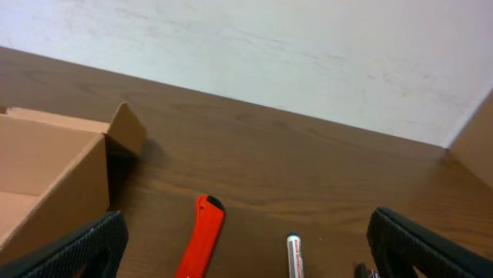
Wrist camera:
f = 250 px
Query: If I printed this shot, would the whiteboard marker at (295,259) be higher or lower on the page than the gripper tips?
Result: The whiteboard marker at (295,259) is lower in the shot.
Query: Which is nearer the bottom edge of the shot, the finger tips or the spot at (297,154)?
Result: The finger tips are nearer the bottom of the shot than the spot at (297,154).
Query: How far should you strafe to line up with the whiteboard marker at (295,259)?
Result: Roughly 5.5 cm to the right for the whiteboard marker at (295,259).
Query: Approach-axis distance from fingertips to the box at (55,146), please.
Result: 14.7 cm.
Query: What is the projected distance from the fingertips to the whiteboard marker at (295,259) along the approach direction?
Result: Around 11.9 cm forward.
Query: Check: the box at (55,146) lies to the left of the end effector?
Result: Yes.
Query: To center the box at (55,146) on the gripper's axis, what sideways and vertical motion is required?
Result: To line the gripper up with the box at (55,146) in its own frame, it should move 18.8 cm to the left and 3.8 cm down.
